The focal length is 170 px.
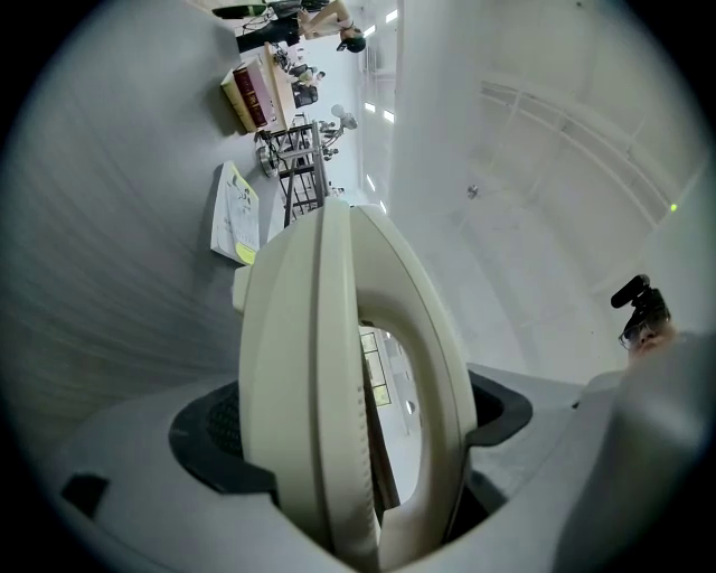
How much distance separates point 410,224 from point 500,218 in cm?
203.6

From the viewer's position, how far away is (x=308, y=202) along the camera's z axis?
9.188 feet

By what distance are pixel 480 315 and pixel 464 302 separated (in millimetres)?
534

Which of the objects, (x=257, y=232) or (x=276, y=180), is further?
(x=276, y=180)

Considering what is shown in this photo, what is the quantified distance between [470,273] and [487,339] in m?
1.558

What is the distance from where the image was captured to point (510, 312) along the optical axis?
2.470m

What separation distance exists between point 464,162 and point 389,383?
277.48 inches

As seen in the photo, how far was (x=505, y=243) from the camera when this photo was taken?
2.237m

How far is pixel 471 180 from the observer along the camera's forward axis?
7.893 feet

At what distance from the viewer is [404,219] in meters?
3.728

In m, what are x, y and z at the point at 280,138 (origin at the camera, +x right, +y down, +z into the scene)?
(-1.028, -1.899, 1.656)

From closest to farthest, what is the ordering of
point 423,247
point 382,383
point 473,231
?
point 473,231, point 423,247, point 382,383

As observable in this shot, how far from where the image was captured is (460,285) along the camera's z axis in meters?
3.764

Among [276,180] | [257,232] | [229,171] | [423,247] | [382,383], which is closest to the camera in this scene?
[229,171]

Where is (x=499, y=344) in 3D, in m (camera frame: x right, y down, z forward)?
(2.915, 1.244, 2.828)

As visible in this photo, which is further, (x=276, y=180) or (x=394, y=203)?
(x=394, y=203)

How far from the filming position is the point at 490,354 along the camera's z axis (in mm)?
3119

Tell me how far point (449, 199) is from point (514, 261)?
183.3cm

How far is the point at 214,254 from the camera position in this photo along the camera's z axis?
0.292 m

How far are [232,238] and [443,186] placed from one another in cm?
369.6

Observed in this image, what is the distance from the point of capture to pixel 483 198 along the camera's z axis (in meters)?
2.320

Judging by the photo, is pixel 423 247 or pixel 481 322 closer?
pixel 481 322

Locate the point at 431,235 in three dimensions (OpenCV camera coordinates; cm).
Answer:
(188.6, -129.9, 417.1)
